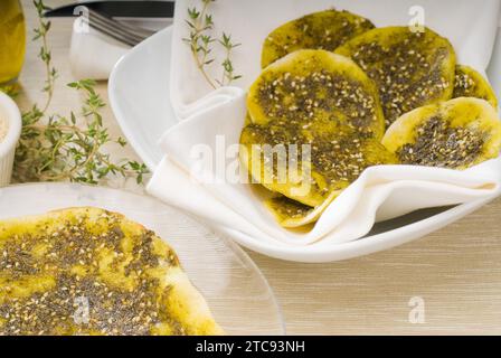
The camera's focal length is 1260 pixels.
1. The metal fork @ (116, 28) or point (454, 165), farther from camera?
The metal fork @ (116, 28) is more distant.
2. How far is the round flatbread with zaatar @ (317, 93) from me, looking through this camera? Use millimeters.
Roughly 966 mm.
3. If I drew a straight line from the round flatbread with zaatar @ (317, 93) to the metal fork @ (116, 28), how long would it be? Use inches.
My estimate is 9.0 in.
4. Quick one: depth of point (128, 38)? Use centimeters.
It's about 110.7 cm away.
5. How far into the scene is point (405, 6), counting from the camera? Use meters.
The depth is 1.027 m.
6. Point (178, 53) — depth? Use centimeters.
Point (178, 53) sits about 101.2 cm away.
